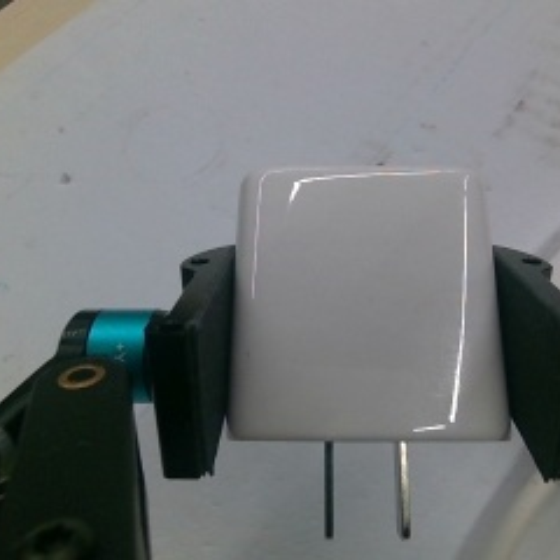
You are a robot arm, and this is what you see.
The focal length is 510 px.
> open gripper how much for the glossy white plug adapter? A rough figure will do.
0.04 m
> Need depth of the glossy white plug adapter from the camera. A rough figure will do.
0.08 m
